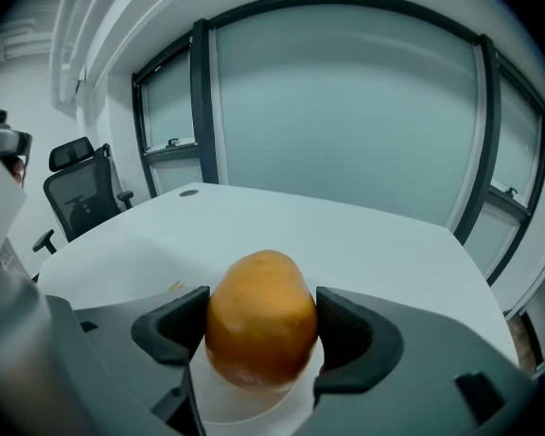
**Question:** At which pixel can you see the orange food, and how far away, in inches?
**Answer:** (260, 319), 2.4 inches

